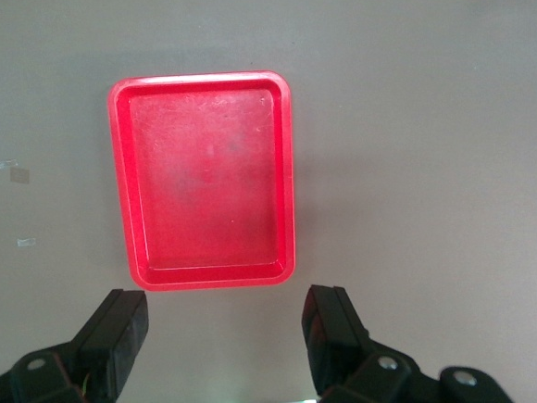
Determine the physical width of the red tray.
26.2 cm
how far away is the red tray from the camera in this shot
55.5 cm
